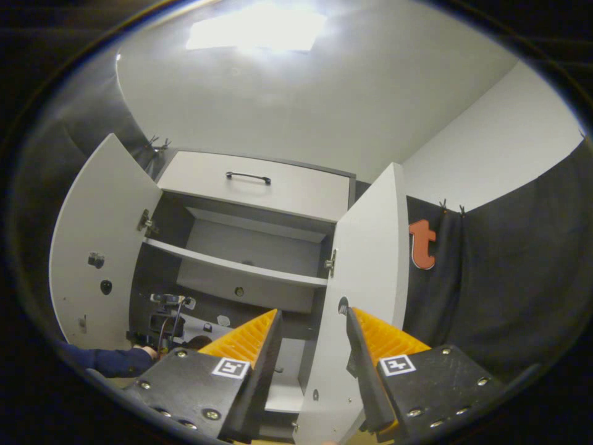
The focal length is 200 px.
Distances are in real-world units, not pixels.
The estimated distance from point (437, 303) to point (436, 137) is 72 in.
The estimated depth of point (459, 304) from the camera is 26 in.
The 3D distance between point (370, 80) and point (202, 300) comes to 78 in.
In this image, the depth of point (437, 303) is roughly 26 in.
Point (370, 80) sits 46 in from the camera.
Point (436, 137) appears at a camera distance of 59 in.
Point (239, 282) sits 26 in from the camera.
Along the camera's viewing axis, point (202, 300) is 24 in out.
